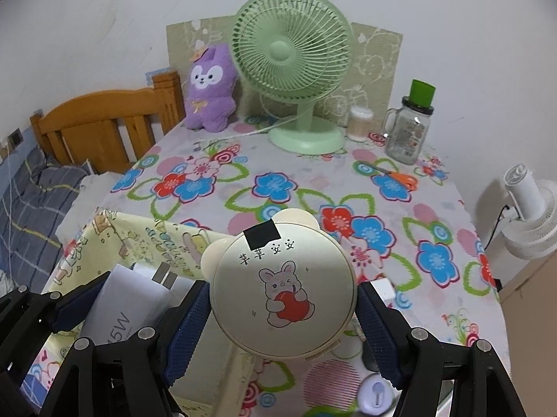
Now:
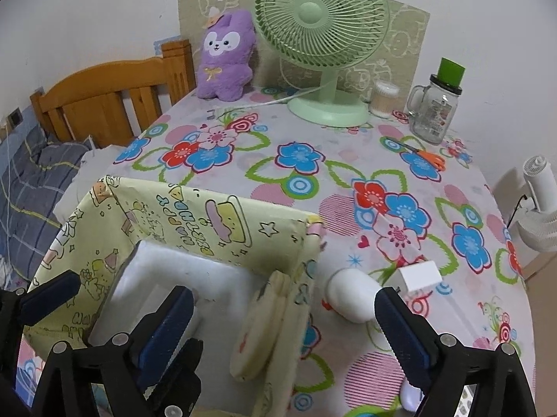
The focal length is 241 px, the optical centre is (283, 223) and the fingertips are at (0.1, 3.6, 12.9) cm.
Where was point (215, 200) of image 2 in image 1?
[190, 233]
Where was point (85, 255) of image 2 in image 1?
[90, 274]
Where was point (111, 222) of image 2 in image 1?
[110, 247]
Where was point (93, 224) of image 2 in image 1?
[96, 249]
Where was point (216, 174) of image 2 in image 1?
[199, 204]
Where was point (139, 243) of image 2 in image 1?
[133, 265]
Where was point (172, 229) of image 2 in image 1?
[159, 254]
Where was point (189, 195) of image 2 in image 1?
[170, 228]
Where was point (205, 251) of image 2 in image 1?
[186, 272]
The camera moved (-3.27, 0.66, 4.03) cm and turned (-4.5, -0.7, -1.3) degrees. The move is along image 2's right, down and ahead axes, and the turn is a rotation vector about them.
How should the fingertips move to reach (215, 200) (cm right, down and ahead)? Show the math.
In image 1: (190, 233)
Lens distortion: too large to triangulate
Depth by eye ≈ 16.2 cm
Right of the camera = (x - centre x) × depth / focal length = (215 - 283) × 16.2 / 241 = -4.6 cm
Down from the camera = (y - centre y) × depth / focal length = (200 - 223) × 16.2 / 241 = -1.5 cm
Offset = (right, down, depth) - fingertips = (-4.6, -1.5, 16.2) - (0.1, 3.6, 12.9) = (-4.7, -5.1, 3.3) cm
Is that point where the fingertips would close? no
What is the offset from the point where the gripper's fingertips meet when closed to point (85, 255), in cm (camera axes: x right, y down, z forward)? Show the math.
In image 1: (90, 274)
Lens distortion: too large to triangulate
Depth by eye ≈ 15.5 cm
Right of the camera ≈ -17.2 cm
Down from the camera ≈ 2.7 cm
Offset = (right, down, depth) - fingertips = (-17.2, 2.7, 15.5) - (0.1, 3.6, 12.9) = (-17.3, -0.9, 2.6) cm
Is that point where the fingertips would close? no
